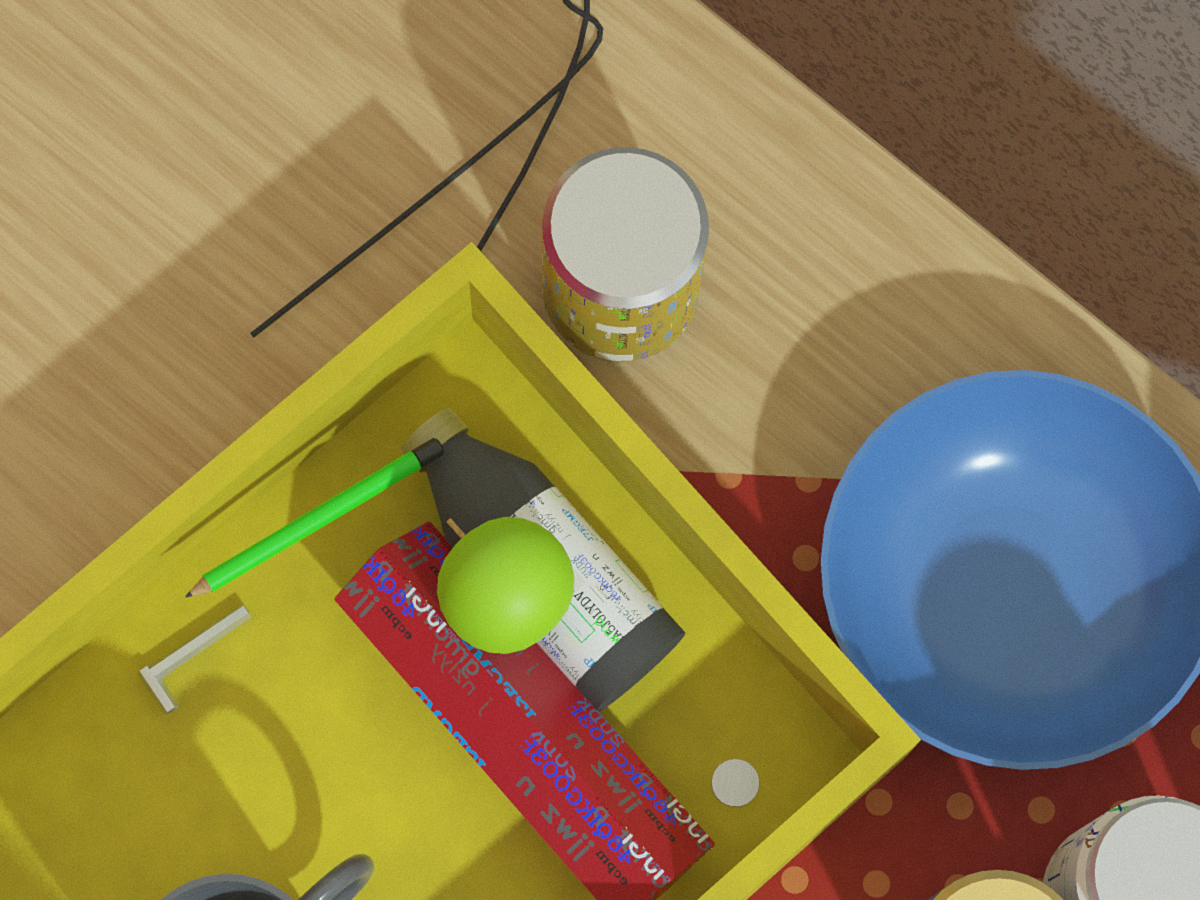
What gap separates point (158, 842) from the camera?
5.028 feet

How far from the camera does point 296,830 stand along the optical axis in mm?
1535

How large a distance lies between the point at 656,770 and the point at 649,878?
78 mm

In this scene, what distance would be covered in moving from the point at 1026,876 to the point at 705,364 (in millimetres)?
300

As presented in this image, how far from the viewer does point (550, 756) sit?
4.872 feet

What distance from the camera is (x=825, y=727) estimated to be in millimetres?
1548

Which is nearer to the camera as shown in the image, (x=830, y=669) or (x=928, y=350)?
(x=830, y=669)

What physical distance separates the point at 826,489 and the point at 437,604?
0.656 feet

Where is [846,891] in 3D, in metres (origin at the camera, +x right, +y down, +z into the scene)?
(0.112, 0.201, 1.536)

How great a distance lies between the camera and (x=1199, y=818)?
1.42 m

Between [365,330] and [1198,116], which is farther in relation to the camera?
[1198,116]

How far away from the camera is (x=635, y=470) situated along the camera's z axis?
4.951ft

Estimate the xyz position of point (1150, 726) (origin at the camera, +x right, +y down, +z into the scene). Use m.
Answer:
(0.246, 0.123, 1.503)

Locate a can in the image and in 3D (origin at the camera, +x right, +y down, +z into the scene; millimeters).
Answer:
(623,253), at (10, -87, 1483)

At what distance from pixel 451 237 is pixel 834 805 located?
33.4cm

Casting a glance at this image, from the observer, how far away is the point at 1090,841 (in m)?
1.43

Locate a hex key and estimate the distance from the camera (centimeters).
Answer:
[185,654], 154.4 centimeters

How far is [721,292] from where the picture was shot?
1.59m
